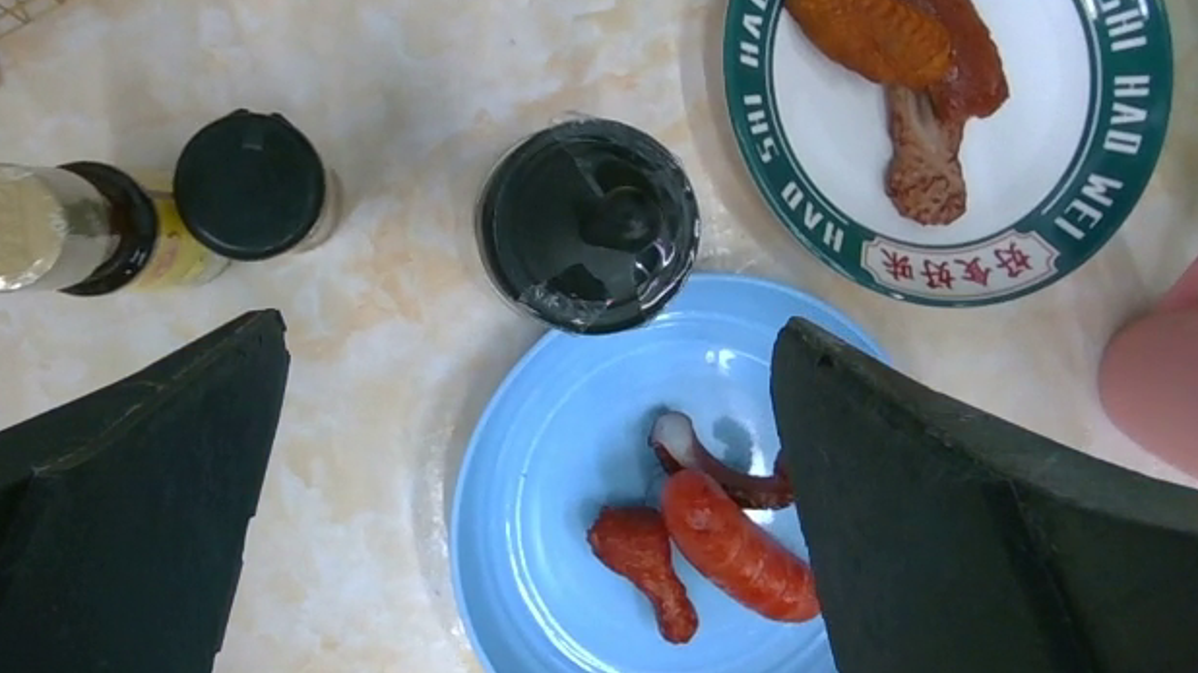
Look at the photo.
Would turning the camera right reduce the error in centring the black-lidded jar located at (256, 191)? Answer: no
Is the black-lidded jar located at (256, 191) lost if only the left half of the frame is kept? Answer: no
